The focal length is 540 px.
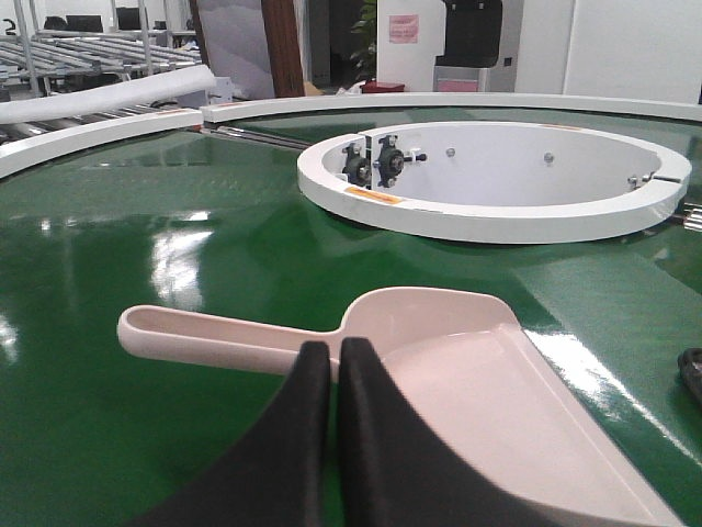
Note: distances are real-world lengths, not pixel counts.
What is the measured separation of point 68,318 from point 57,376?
8.6cm

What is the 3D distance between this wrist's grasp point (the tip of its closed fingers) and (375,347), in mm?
282

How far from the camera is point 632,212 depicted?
627 millimetres

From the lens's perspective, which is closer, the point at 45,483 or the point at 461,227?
the point at 45,483

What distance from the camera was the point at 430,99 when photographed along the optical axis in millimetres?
1683

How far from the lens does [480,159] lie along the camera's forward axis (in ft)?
3.758

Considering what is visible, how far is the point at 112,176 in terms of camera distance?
91.0 cm

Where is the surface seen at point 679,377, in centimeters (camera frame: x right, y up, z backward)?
(24.8, -9.9, -39.2)

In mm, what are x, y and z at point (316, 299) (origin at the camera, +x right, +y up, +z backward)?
(-17, -56, -506)

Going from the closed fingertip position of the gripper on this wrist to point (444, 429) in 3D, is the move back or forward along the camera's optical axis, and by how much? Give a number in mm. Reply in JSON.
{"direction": "forward", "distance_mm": 218}

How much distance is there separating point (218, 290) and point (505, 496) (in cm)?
48.0

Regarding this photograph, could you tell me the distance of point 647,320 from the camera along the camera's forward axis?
1.527 feet

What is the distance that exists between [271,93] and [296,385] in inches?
79.21

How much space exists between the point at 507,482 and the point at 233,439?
0.163 m

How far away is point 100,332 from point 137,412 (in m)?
0.119

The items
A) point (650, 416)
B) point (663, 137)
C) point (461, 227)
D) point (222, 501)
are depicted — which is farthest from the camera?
point (663, 137)

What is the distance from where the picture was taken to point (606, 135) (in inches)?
39.62

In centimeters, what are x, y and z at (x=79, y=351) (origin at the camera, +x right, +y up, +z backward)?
(-20.1, -8.8, -43.0)

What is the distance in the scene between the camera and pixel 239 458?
0.073 metres

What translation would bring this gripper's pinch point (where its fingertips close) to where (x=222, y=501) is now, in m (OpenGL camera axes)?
(-0.013, 0.000, 0.059)

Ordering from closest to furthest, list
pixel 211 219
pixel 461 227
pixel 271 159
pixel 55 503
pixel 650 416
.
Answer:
pixel 55 503, pixel 650 416, pixel 461 227, pixel 211 219, pixel 271 159

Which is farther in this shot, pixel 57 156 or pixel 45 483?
pixel 57 156

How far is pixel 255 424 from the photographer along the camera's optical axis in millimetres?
81

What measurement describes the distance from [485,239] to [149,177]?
56.7 centimetres

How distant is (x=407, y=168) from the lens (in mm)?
1119

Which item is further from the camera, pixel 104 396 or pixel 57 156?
pixel 57 156

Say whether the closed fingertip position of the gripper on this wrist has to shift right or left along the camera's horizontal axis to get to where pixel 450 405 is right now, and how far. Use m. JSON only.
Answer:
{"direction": "right", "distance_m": 0.076}
